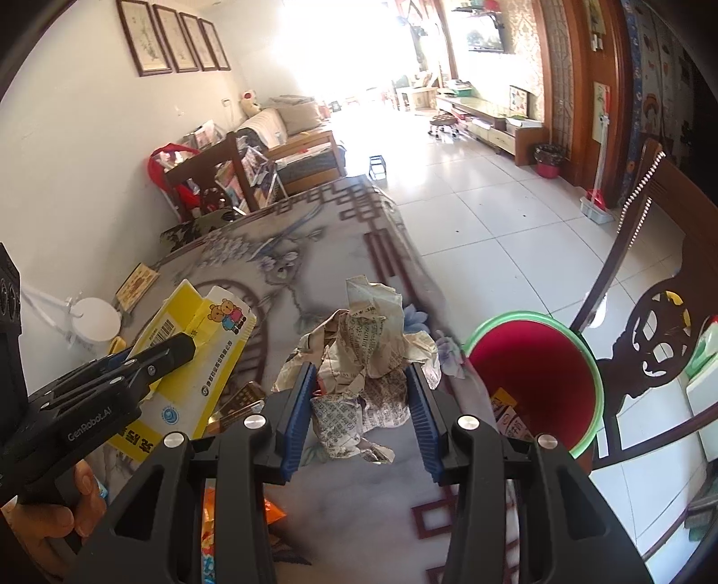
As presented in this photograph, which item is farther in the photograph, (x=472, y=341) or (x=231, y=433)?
(x=472, y=341)

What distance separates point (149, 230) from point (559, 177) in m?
2.860

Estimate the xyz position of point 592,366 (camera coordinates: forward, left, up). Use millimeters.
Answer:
(305, -359, -98)

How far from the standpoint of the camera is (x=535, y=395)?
451 mm

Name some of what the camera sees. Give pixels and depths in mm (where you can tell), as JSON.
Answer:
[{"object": "wooden chair", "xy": [651, 333]}, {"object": "crumpled newspaper ball", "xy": [368, 355], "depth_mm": 116}]

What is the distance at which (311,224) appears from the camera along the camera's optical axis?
1.843ft

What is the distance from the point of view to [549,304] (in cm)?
110.1

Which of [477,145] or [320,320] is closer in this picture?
[320,320]

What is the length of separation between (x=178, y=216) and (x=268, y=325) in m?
1.118

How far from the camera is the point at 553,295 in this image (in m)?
1.124

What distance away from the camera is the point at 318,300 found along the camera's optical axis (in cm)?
41.4

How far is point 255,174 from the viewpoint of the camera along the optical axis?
1641mm

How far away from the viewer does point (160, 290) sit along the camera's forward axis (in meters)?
0.591

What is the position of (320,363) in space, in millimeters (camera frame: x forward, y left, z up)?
(125, 18, -28)

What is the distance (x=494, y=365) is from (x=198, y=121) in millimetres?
2171

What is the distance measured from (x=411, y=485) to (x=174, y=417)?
217 mm

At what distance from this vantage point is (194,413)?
144 mm

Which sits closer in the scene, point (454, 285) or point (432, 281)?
point (432, 281)
